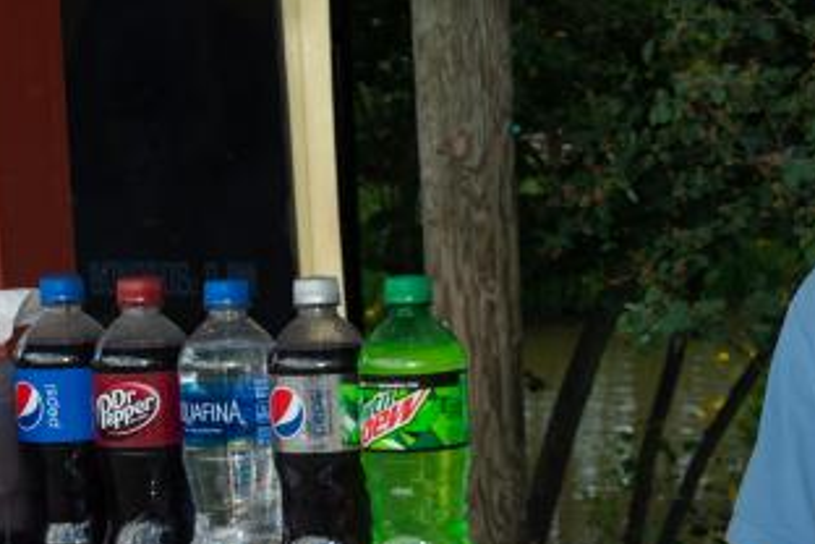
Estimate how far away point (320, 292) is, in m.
2.197
